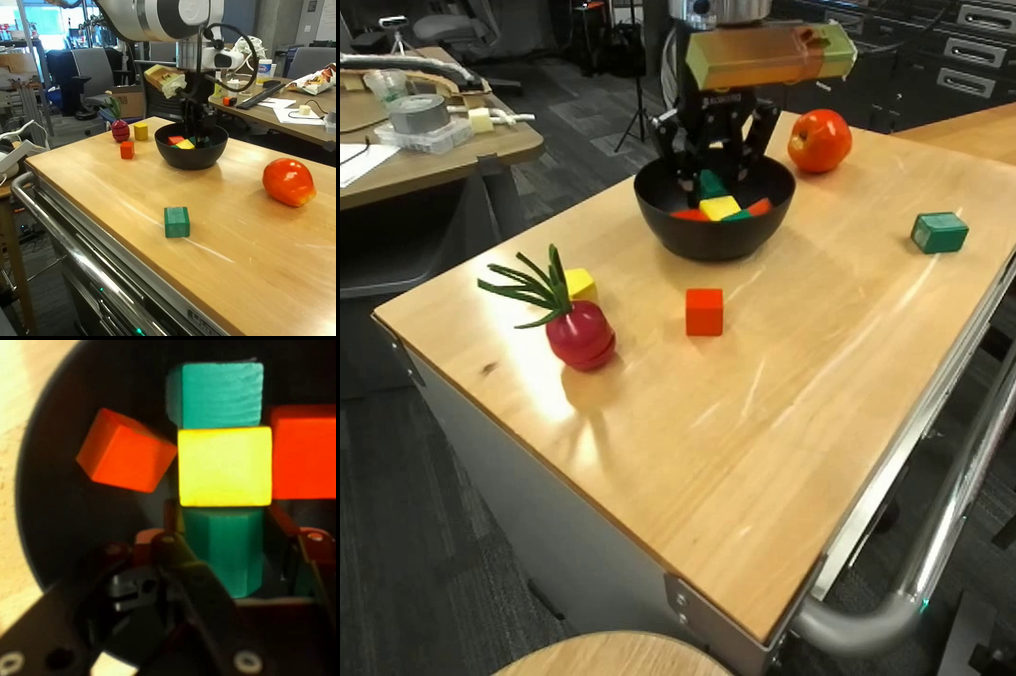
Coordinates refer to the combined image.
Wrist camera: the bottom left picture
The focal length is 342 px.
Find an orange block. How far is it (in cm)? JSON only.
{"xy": [133, 456], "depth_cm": 14.8}
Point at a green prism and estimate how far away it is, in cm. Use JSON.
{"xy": [232, 555], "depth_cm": 14.6}
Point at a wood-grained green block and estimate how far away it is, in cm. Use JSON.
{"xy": [223, 396], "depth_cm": 13.4}
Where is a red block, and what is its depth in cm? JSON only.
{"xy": [317, 458], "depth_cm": 14.5}
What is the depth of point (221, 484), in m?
0.143
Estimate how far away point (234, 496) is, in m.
0.144
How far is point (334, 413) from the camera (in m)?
0.146
